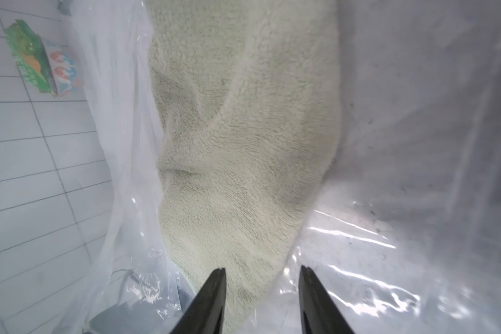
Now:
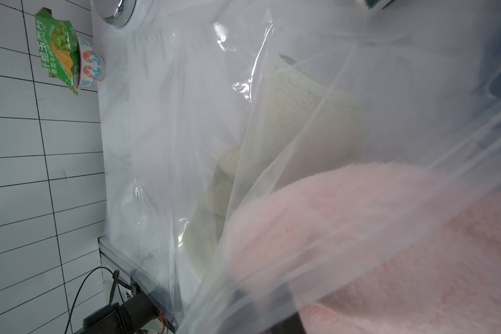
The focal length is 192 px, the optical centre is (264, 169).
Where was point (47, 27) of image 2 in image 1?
[11, 37]
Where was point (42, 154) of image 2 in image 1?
[54, 169]
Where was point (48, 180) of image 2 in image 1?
[65, 193]
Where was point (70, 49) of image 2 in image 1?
[34, 51]
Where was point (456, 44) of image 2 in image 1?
out of view
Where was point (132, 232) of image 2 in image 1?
[139, 229]
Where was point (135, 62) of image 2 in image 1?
[91, 42]
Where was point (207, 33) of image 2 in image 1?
out of view
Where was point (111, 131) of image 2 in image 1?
[102, 131]
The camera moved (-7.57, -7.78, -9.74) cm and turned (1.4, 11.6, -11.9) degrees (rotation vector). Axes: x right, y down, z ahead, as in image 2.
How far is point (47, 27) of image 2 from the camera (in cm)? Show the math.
Same point in image 1: (11, 37)
Lens distortion: small, but non-square pixels can throw off triangulation
Depth by eye: about 37.9 cm
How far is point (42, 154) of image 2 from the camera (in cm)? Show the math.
Same point in image 1: (54, 169)
Lens distortion: small
Corrected for the turn = (54, 169) rotated by (-1.4, -11.6, 11.9) degrees = (-50, 113)
Disparity in x = -50 - 42 = -92 px
Pixels from centre = -50 - 264 = -314 px
Depth = (focal length * move right - pixels from centre * move ahead) / disparity = (192 * (-7.57) - (-314) * (-9.74)) / (-92) = (-1453.44 - 3058.36) / (-92) = -4511.8 / (-92) = 49.0 cm
